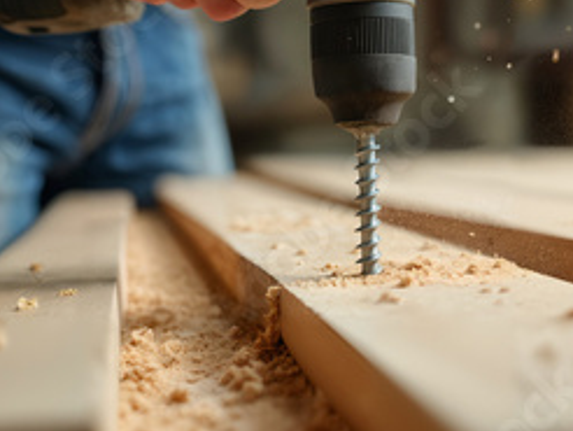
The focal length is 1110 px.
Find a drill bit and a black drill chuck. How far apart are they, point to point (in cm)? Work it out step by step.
Drill bit: at (369, 201), depth: about 45.5 cm
Black drill chuck: at (364, 61), depth: about 43.2 cm
Offset in the image plane: about 5.6 cm
Depth offset = 45.5 - 43.2 = 2.3 cm
Total distance = sqrt(offset in the image plane^2 + depth offset^2) = sqrt(5.6^2 + 2.3^2) = 6.1 cm
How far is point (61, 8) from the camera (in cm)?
55.8
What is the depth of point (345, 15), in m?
0.437
